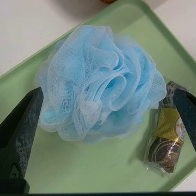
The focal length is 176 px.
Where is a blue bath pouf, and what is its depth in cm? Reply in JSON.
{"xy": [98, 81], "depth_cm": 14.5}
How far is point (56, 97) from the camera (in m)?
0.16
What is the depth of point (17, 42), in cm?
27.1
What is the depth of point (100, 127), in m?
0.16
